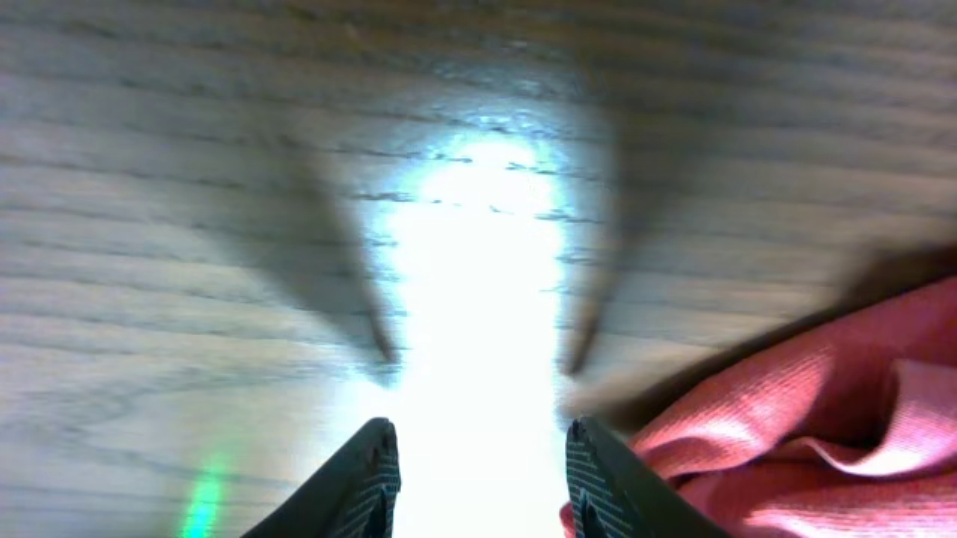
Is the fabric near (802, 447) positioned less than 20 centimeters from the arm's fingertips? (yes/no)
yes
